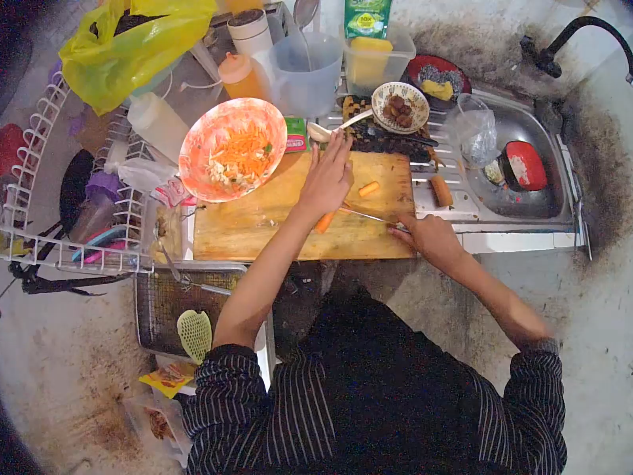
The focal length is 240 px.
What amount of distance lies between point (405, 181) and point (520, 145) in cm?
51.4

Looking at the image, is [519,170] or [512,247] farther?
[519,170]

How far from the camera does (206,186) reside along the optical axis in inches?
14.59

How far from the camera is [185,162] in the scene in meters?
0.339

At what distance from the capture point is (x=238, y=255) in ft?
1.328

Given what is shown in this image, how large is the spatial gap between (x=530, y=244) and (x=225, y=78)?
0.689 meters

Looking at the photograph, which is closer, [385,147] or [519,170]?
[385,147]

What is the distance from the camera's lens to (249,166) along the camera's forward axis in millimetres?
386

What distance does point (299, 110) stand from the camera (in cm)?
44.1

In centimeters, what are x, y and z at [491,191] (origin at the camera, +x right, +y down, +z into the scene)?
(46.6, -12.9, 52.2)

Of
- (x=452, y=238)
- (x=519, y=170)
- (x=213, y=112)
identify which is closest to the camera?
(x=452, y=238)

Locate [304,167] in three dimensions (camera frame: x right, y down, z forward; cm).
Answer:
(-2.2, -12.0, 40.7)

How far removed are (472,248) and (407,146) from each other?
239 millimetres

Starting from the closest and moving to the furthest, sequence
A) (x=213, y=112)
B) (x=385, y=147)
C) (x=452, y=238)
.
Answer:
1. (x=452, y=238)
2. (x=213, y=112)
3. (x=385, y=147)

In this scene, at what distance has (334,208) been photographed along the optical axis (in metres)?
0.363

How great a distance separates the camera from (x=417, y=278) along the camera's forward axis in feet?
3.887

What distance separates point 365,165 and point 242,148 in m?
0.214

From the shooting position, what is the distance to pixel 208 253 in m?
0.405

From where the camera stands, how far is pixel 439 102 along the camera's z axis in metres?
0.423

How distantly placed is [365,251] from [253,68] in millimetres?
367

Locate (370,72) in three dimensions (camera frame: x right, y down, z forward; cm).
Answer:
(10.1, -33.5, 40.1)

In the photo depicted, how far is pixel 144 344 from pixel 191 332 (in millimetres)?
210
